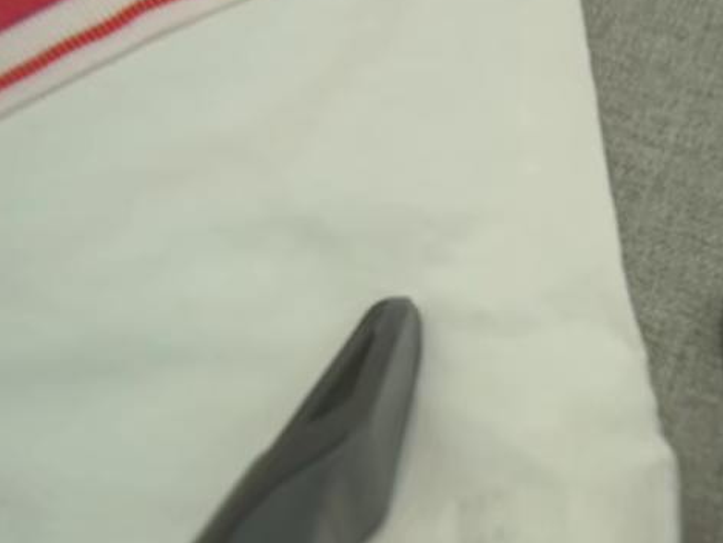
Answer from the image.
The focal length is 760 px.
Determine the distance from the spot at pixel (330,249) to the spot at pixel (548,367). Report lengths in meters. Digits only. 0.03
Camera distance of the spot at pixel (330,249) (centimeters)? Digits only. 10
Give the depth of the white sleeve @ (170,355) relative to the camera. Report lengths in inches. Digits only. 4
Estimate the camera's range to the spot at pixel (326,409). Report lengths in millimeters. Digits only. 87
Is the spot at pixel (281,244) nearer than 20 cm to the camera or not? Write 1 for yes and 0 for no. 1
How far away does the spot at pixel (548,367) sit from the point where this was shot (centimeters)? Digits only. 9
